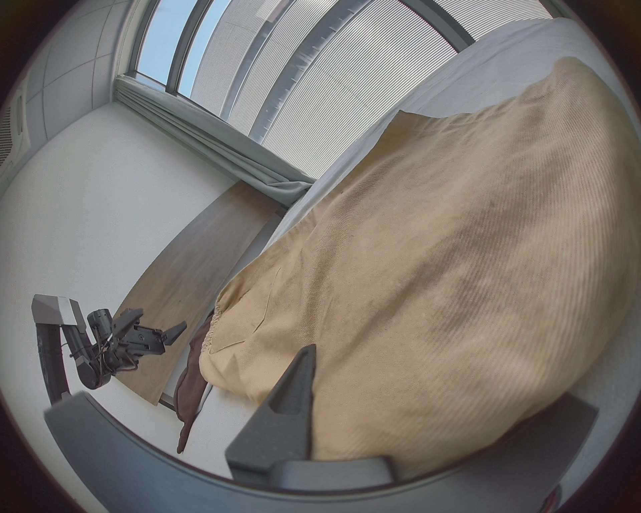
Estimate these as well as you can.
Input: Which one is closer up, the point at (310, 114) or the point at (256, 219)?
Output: the point at (310, 114)
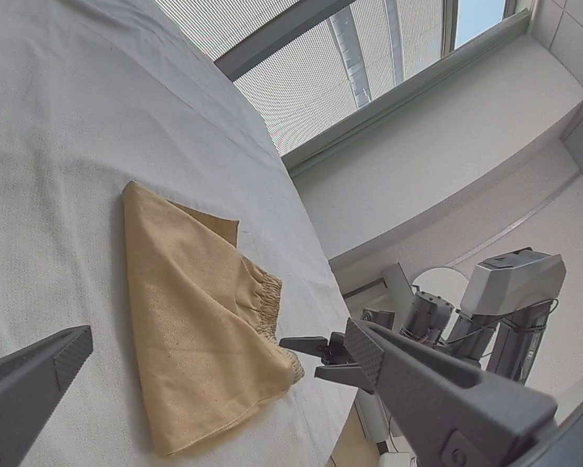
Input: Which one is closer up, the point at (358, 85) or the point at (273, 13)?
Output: the point at (273, 13)
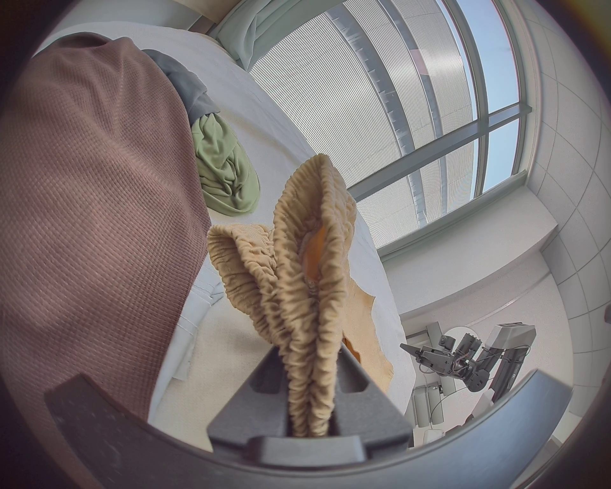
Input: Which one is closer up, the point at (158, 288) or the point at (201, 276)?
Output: the point at (158, 288)
